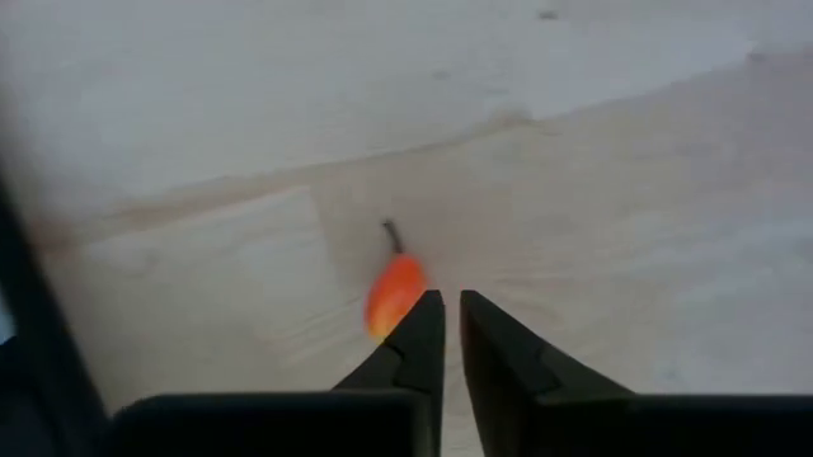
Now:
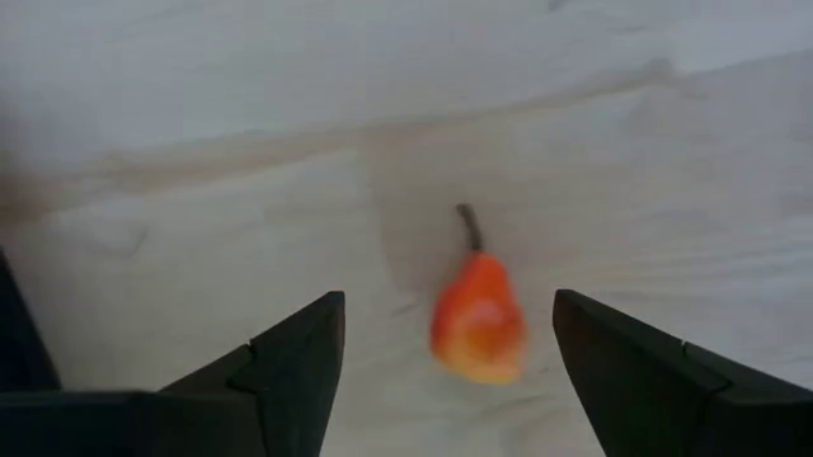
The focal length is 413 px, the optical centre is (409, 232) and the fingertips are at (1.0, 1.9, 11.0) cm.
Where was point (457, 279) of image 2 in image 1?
[384, 275]
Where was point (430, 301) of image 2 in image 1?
[366, 293]
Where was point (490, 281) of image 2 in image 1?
[407, 275]
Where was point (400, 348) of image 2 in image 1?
[347, 332]
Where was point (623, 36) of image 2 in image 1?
[490, 95]
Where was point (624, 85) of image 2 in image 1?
[496, 129]
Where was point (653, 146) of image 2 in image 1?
[522, 172]
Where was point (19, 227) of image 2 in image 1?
[59, 257]
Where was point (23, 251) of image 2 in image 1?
[62, 274]
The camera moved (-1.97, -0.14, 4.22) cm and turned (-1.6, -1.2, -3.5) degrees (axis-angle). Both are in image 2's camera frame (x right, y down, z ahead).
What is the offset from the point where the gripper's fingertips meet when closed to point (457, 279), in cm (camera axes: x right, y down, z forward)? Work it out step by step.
Same point in image 1: (384, 275)
Lens distortion: small
Without the rotation = (384, 275) rotated by (1.6, 1.2, 3.5) degrees = (391, 262)
Disparity in x = 391 - 457 = -66 px
Pixels from centre = 391 - 409 = -18 px
Depth = (focal length · move right - pixels from centre · move ahead) / disparity = (413 · (-1.97) - (-18) · 4.22) / (-66) = (-813.61 - (-75.96)) / (-66) = -737.65 / (-66) = 11.2 cm
Right of the camera = (x - centre x) · depth / focal length = (457 - 409) · 11.2 / 413 = 1.3 cm
Down from the camera = (y - centre y) · depth / focal length = (279 - 232) · 11.2 / 413 = 1.3 cm
From the fingertips = (right, down, depth) - fingertips = (1.3, 1.3, 11.2) - (1.0, 1.9, 11.0) = (0.3, -0.6, 0.2) cm
Would the fingertips close on that exact spot? yes
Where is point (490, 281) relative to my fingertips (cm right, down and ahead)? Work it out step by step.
Same point in image 1: (407, 275)
Lens distortion: small
Without the rotation = (407, 275) rotated by (1.6, 1.2, 3.5) degrees = (413, 263)
Disparity in x = 413 - 490 = -77 px
Pixels from centre = 413 - 409 = 4 px
Depth = (focal length · move right - pixels from centre · move ahead) / disparity = (413 · (-1.97) - 4 · 4.22) / (-77) = (-813.61 - 16.88) / (-77) = -830.49 / (-77) = 10.8 cm
Right of the camera = (x - centre x) · depth / focal length = (490 - 409) · 10.8 / 413 = 2.1 cm
Down from the camera = (y - centre y) · depth / focal length = (281 - 232) · 10.8 / 413 = 1.3 cm
From the fingertips = (right, down, depth) - fingertips = (2.1, 1.3, 10.8) - (1.0, 1.9, 11.0) = (1.1, -0.6, -0.2) cm
Would the fingertips close on that exact spot? yes
